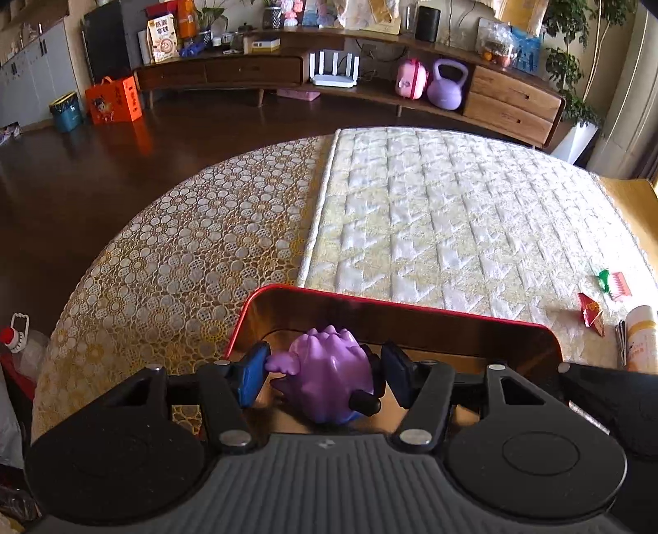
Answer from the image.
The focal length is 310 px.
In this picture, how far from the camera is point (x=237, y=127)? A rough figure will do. 140 cm
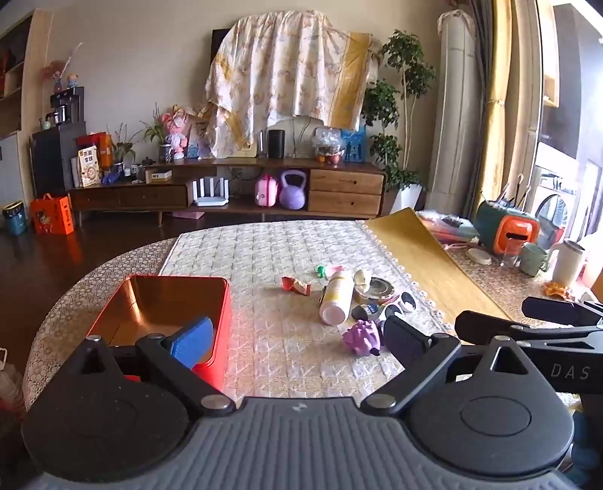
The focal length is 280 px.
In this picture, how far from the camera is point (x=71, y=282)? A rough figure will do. 125 cm
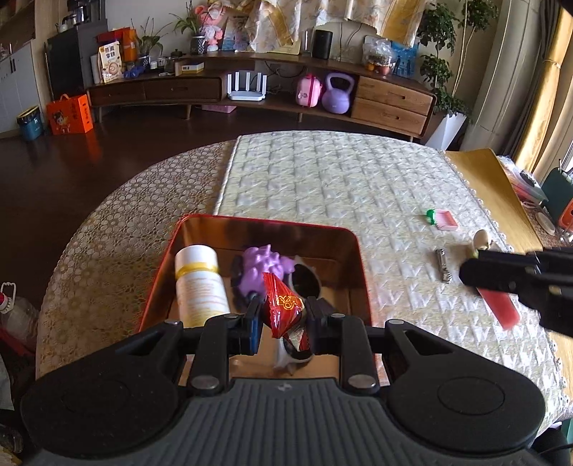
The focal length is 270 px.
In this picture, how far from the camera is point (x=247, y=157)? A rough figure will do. 46 cm
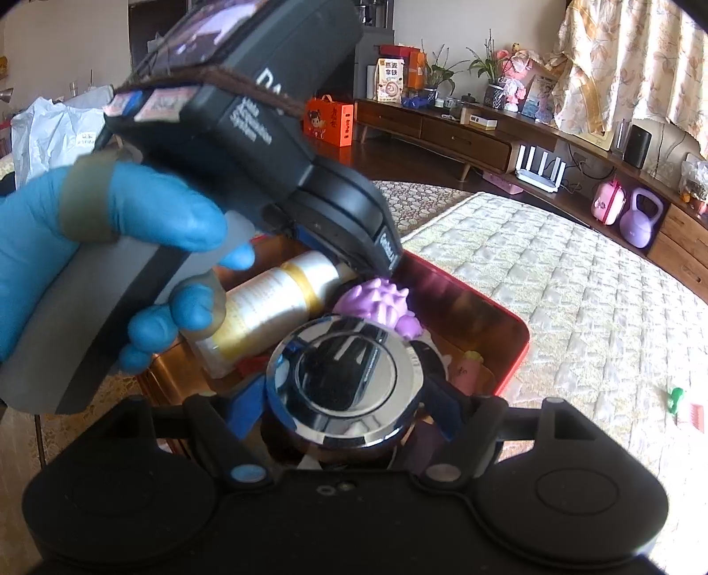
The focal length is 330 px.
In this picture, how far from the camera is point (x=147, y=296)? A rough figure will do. 11 cm
